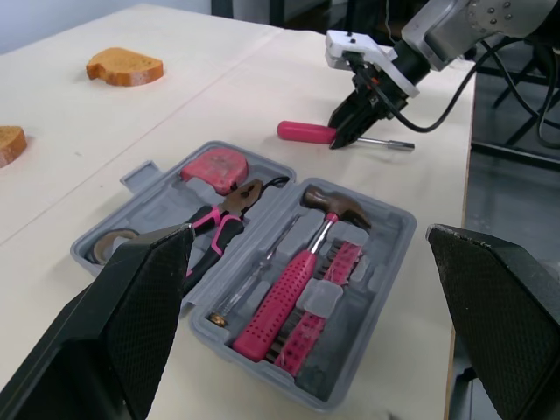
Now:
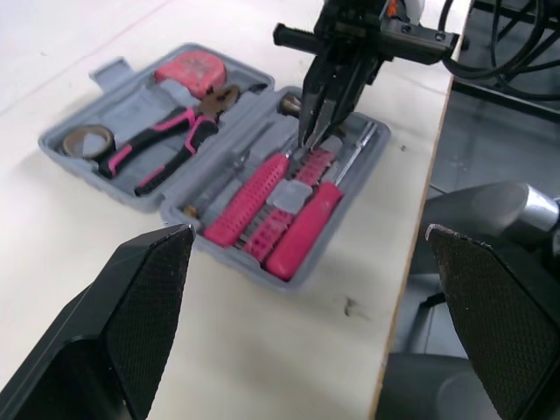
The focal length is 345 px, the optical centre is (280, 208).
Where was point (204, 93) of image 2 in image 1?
[228, 189]
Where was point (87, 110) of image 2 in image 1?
[117, 214]
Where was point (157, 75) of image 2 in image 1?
[183, 174]
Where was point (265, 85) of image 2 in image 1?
[287, 178]
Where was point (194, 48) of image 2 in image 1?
[217, 146]
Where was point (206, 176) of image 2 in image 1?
[234, 279]
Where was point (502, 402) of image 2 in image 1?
on the gripper
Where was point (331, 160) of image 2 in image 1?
[359, 255]
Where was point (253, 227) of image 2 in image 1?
[284, 335]
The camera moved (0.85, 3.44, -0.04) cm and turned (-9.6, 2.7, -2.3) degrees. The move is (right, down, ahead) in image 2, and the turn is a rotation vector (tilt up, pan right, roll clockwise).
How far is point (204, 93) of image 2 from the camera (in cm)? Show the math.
Match in image 1: (228, 189)
Lens distortion: small
With the camera's turn undone = (228, 189) rotated by (9.6, -2.7, 2.3) degrees = (212, 127)
Shift in y = 127 - 93 = 34 px
Pixels from centre = 127 - 208 = -81 px
Depth = (focal length * move down - pixels from centre * move ahead) / shift = (345 * 3.44 - (-81) * (-0.04)) / 34 = (1186.8 - 3.24) / 34 = 1183.56 / 34 = 34.8 cm
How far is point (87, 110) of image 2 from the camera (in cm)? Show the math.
Match in image 1: (117, 214)
Lens distortion: small
With the camera's turn undone = (117, 214) rotated by (9.6, -2.7, 2.3) degrees = (95, 148)
Shift in y = 148 - 110 = 38 px
Pixels from centre = 148 - 208 = -60 px
Depth = (focal length * move down - pixels from centre * move ahead) / shift = (345 * 3.44 - (-60) * (-0.04)) / 38 = (1186.8 - 2.4) / 38 = 1184.4 / 38 = 31.2 cm
